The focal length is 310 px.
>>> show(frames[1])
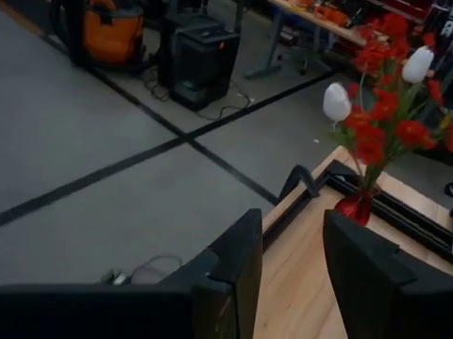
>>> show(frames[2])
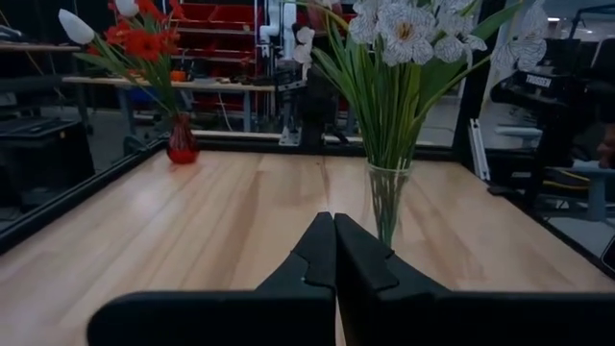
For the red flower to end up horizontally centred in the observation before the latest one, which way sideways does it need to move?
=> left
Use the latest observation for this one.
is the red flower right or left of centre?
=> left
